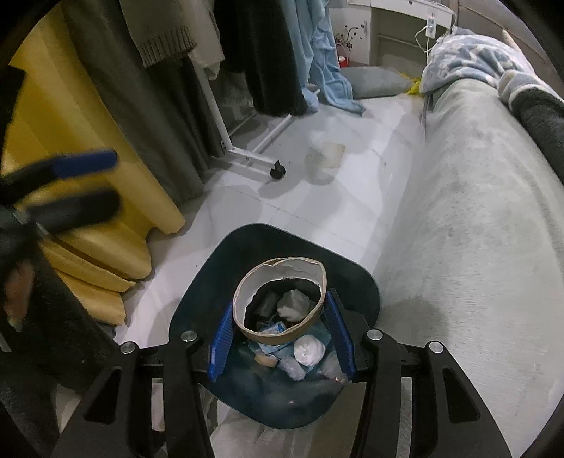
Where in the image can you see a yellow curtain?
(71, 141)

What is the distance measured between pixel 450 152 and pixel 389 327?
9.51 inches

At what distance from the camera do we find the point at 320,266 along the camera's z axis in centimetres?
11.8

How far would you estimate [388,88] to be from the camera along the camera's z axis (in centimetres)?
85.7

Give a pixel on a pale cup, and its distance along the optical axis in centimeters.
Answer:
(329, 154), 71.5 centimeters

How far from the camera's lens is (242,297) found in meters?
0.115

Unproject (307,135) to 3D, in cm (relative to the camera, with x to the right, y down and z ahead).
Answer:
(9.9, -40.0, 78.1)

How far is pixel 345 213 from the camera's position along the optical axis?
600mm

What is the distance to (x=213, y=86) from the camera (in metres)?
0.497

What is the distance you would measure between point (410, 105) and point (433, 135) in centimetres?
74.4

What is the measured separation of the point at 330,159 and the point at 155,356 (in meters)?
0.748

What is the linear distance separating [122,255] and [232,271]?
1.303 ft

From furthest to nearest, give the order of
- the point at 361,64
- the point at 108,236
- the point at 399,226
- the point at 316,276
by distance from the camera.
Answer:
the point at 361,64 > the point at 108,236 > the point at 399,226 > the point at 316,276

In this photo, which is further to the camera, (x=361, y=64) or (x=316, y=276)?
(x=361, y=64)

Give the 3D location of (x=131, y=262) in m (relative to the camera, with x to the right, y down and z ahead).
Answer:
(-0.435, 0.072, 0.515)

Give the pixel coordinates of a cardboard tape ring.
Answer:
(243, 299)

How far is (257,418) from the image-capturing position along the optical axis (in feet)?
0.589

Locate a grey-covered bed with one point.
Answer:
(476, 228)

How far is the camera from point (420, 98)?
0.877 meters

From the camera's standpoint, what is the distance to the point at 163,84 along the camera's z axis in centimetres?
41.6

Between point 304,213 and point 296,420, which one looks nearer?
point 296,420
